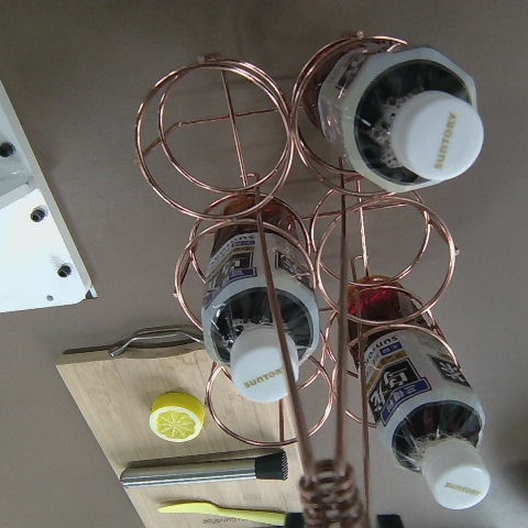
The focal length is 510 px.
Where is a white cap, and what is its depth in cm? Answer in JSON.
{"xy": [437, 129], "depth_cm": 21.6}
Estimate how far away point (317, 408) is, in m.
0.598
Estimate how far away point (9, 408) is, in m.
0.608
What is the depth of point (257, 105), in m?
0.412
